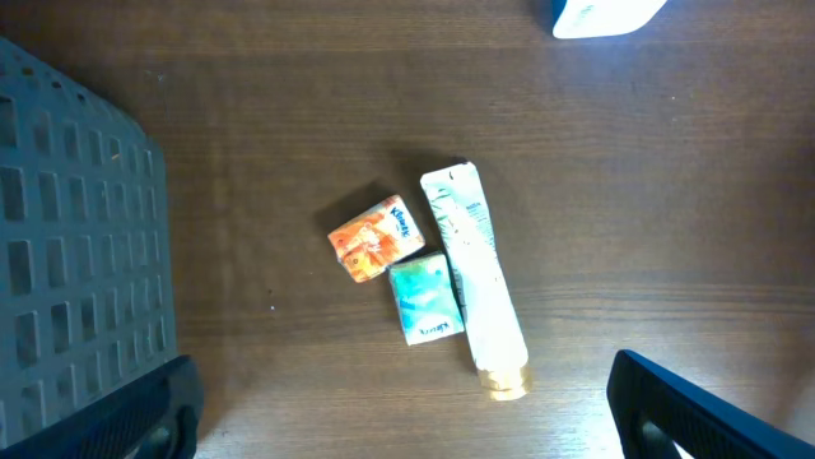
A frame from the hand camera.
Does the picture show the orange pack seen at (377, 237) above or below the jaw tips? above
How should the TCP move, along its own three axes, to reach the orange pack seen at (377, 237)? left: 2.8 cm, then down: 9.8 cm, then forward: 26.1 cm
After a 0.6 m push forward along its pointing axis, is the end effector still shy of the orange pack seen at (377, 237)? no
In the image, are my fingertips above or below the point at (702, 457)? above
